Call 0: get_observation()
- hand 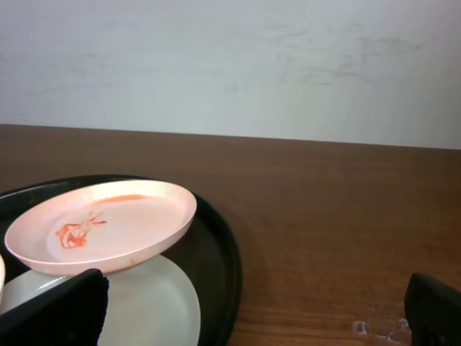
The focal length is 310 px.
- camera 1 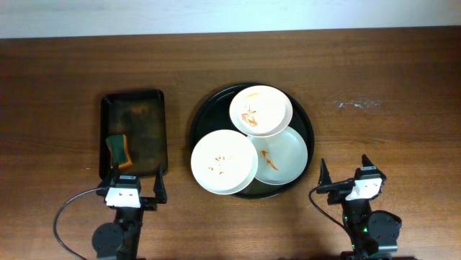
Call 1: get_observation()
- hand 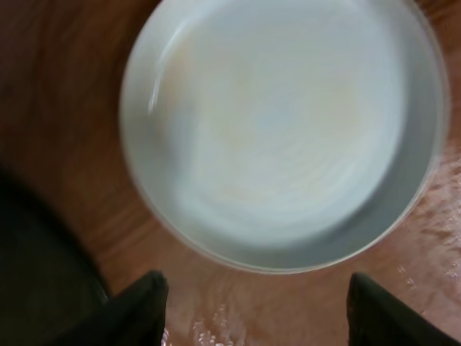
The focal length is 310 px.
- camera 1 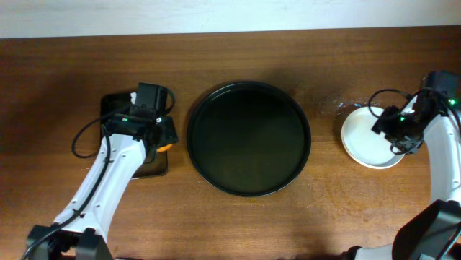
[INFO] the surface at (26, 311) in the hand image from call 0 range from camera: 7.0cm.
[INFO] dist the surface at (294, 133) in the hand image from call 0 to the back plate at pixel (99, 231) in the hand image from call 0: 40.5cm.
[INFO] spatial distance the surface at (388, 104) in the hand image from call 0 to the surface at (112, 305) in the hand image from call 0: 54.5cm.
